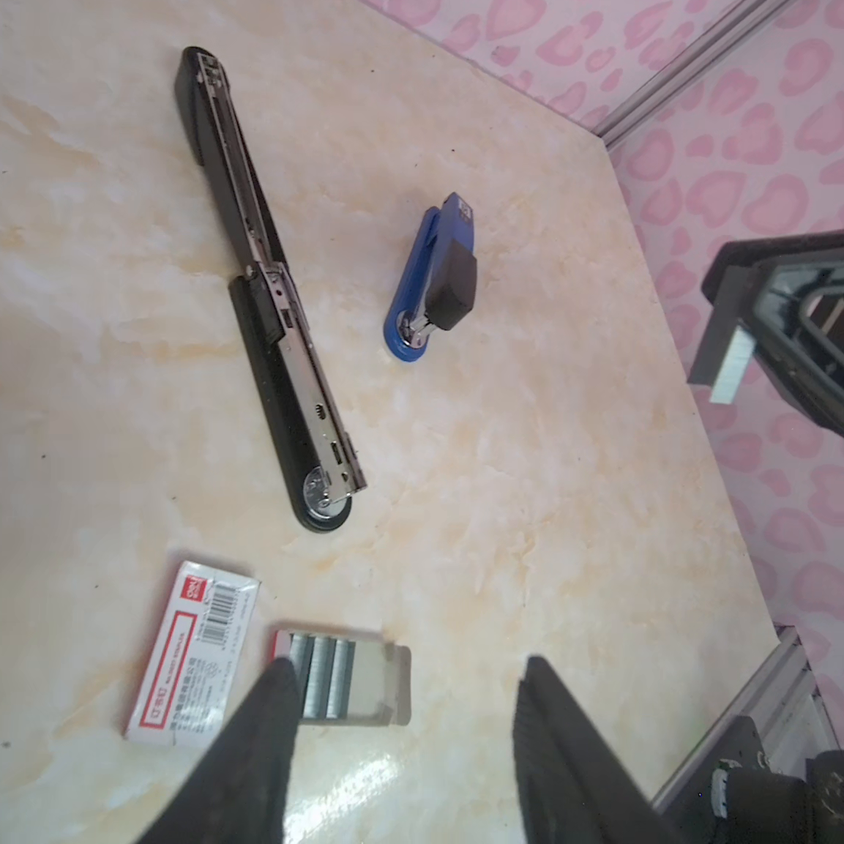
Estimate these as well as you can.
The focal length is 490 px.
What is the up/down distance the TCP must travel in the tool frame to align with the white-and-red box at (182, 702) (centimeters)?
down by 11.6 centimetres
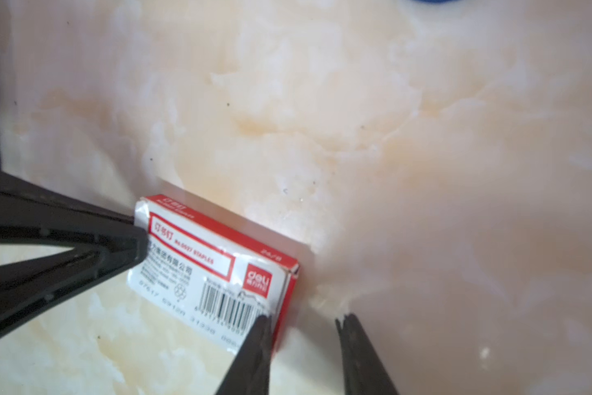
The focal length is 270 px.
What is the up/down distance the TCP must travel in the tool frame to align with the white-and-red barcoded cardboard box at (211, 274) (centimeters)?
up by 1.0 centimetres
